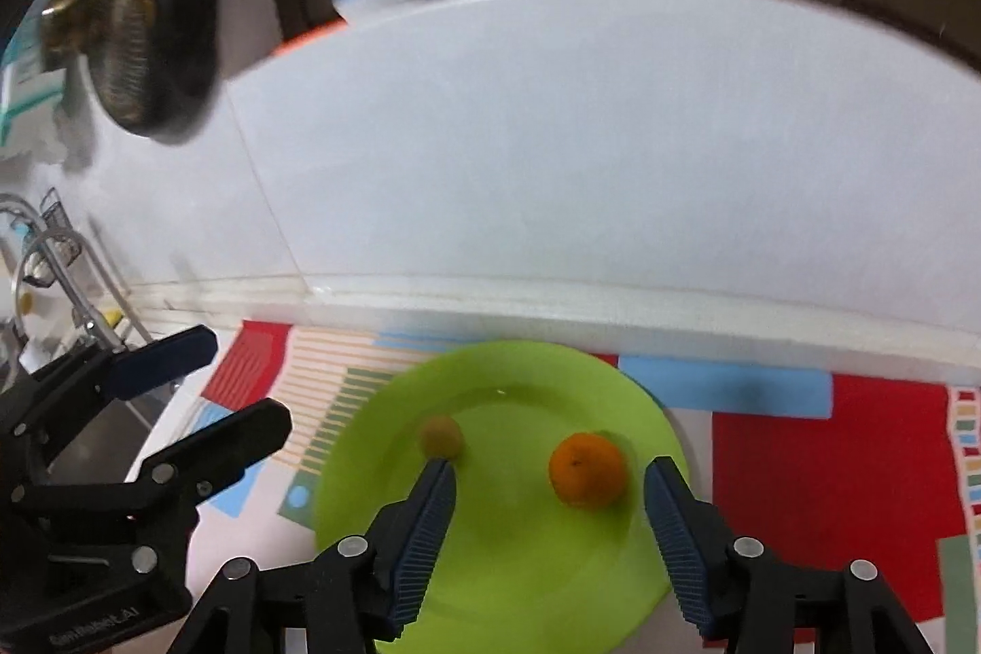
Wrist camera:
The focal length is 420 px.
I'd like the distance from the camera to the round lime-green plastic plate. Report lengths in centimeters. Number only.

17.2

With the gripper opened to 2 cm, will the bright orange mandarin fit between the fingers?

no

If you measured straight from the round lime-green plastic plate at pixel (476, 633) to the small tan-brown round fruit at pixel (442, 434) with a ruler, what would you get in centimeters? Number only.

11.6

